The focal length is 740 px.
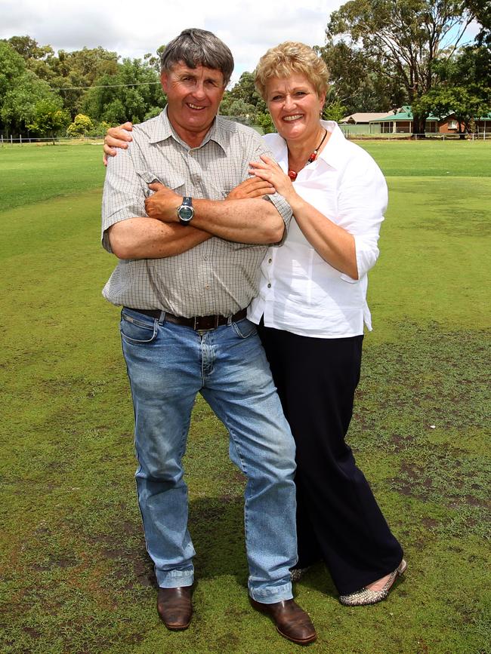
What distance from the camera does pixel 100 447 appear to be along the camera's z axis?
13.5 ft

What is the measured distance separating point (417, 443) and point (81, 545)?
6.42 feet

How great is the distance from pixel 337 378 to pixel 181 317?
0.62m

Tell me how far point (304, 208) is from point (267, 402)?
28.0 inches

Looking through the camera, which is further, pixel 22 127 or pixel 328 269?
pixel 22 127

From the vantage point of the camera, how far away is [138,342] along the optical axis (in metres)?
2.65

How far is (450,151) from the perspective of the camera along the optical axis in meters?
36.9

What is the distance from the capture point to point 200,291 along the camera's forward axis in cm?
259

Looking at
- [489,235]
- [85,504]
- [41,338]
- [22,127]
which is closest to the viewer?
[85,504]

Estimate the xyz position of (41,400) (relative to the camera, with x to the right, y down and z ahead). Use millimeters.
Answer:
(-1335, 485, 4820)

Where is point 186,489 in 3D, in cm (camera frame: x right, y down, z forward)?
(-23, 64, 291)

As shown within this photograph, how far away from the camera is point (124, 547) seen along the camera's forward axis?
320 centimetres

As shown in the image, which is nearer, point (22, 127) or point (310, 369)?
point (310, 369)

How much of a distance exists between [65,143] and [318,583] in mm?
64458

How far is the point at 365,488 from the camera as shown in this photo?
286 centimetres

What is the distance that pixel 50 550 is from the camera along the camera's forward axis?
3.16 metres

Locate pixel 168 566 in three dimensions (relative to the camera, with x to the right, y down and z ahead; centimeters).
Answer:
(-30, 93, 285)

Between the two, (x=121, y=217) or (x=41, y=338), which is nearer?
(x=121, y=217)

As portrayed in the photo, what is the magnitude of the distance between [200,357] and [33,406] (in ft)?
7.98

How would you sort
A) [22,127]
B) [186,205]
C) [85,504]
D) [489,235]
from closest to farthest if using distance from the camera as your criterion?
[186,205]
[85,504]
[489,235]
[22,127]

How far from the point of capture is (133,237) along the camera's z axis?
8.18ft

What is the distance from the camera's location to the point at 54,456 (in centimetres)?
403

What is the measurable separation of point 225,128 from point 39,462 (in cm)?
217
